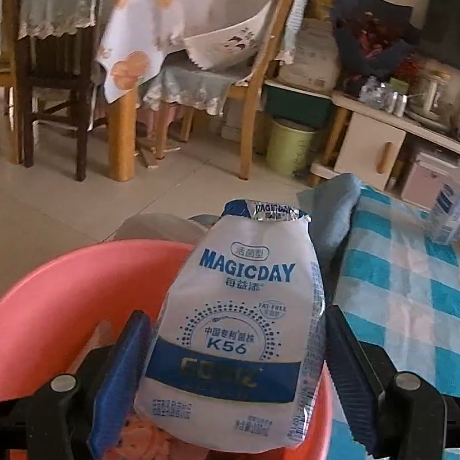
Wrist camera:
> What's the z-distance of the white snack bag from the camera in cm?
9.9 cm.
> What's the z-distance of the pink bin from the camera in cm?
20.9 cm.
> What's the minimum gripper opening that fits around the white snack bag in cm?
5.5 cm.
